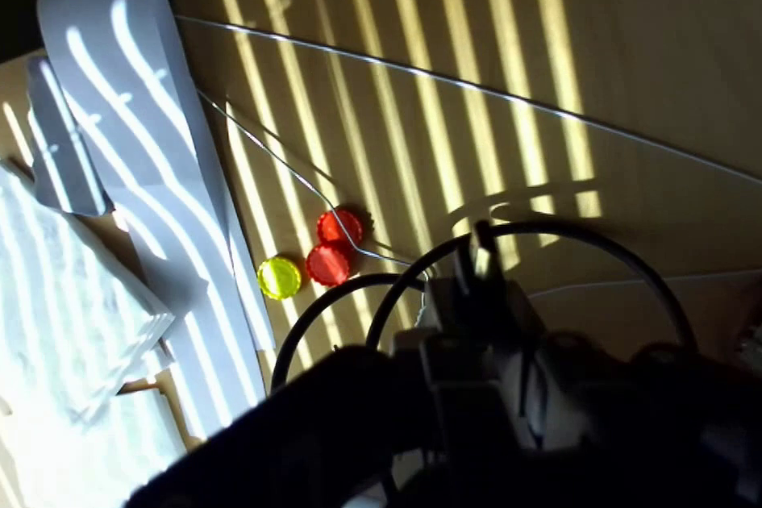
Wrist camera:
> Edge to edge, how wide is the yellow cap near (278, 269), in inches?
1.2 in
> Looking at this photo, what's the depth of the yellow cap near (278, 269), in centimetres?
41.5 cm
